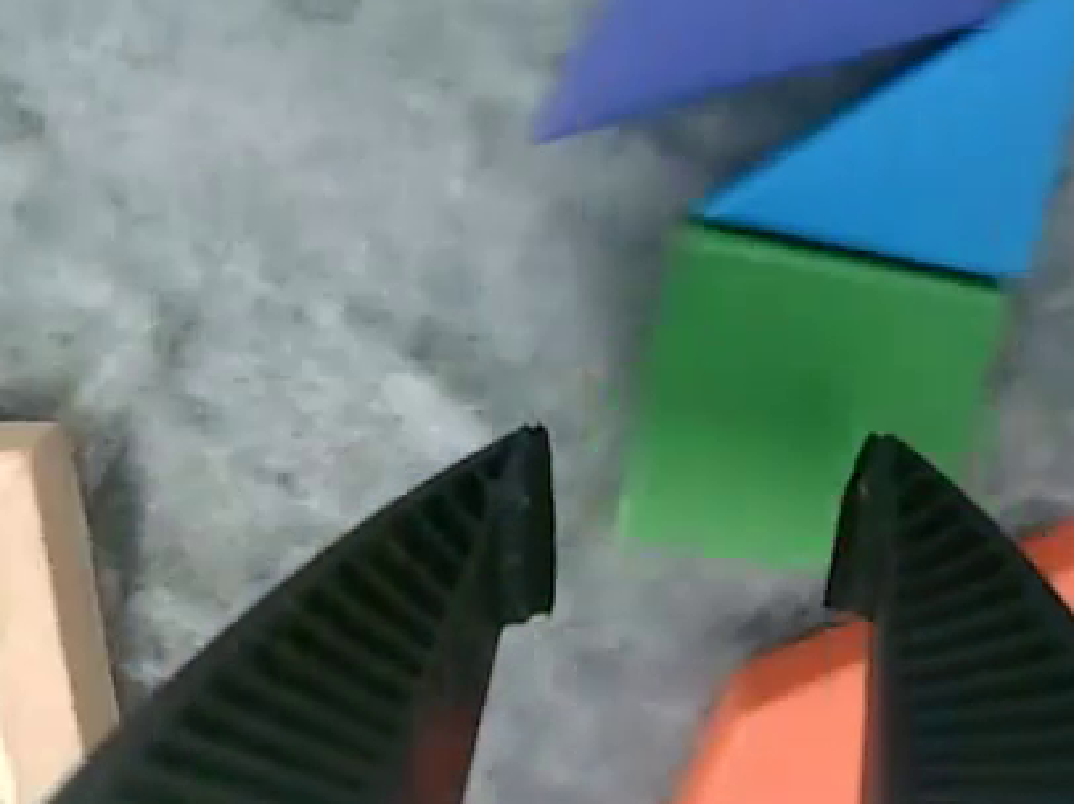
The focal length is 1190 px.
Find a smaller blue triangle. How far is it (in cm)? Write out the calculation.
Pixel: (940, 165)
Edges: (906, 74), (1030, 261)
Apparent size = sqrt((1030 - 906)^2 + (261 - 74)^2) = 224 px
Actual size ≈ 2.4 cm
Depth = focal length * actual size / apparent size = 1190 * 2.4 / 224 = 12.8 cm
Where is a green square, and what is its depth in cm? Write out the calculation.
Pixel: (792, 350)
Edges: (644, 377), (975, 447)
Apparent size = sqrt((975 - 644)^2 + (447 - 377)^2) = 338 px
Actual size ≈ 3.7 cm
Depth = focal length * actual size / apparent size = 1190 * 3.7 / 338 = 13.0 cm
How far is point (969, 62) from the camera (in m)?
0.121
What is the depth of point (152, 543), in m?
0.143
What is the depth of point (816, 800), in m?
0.142
